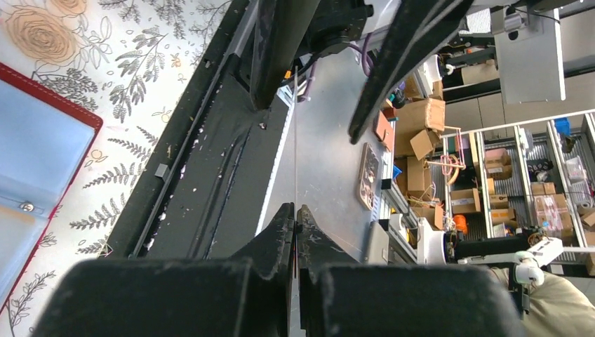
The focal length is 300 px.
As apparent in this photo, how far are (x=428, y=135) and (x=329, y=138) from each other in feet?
9.026

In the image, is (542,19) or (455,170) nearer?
(542,19)

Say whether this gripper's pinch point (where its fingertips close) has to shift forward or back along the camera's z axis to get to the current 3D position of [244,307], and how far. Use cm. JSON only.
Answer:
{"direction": "back", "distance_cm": 11.2}

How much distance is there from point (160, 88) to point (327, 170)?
32.2 cm

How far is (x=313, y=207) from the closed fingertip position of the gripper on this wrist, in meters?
0.342

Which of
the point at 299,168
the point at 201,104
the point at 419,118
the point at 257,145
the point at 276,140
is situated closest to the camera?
the point at 201,104

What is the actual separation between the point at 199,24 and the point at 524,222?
388.4 centimetres

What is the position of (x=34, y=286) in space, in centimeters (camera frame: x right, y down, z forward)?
(-17.4, 7.6, 19.6)

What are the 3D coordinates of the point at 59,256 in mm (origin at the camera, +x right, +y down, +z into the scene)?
(-167, 59, 209)

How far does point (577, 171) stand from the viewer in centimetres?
310.8

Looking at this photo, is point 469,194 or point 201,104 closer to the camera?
point 201,104

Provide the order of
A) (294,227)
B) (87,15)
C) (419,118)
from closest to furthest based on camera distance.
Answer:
(294,227) < (87,15) < (419,118)

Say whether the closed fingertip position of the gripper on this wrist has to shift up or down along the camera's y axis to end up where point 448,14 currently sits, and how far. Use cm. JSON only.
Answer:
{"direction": "up", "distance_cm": 8.7}

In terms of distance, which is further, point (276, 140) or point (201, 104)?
point (276, 140)

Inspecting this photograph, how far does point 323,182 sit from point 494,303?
1.618 feet

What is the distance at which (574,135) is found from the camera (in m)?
3.304

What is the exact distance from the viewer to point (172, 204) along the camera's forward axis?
0.286 metres

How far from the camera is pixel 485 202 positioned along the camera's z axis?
341.9cm

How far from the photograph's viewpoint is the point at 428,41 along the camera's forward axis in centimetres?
12.7

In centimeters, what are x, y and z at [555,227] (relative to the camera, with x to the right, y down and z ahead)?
(255.6, 55.9, 297.4)

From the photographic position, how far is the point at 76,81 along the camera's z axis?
0.231m

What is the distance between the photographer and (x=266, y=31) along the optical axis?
102 millimetres

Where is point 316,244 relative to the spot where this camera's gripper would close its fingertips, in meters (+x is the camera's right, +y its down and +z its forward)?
(0.008, 0.003, -0.058)

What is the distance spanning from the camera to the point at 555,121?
3.443 meters

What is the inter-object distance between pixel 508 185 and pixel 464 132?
2.965 feet

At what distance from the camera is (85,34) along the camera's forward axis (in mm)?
241

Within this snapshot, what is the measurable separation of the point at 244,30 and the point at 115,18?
170mm
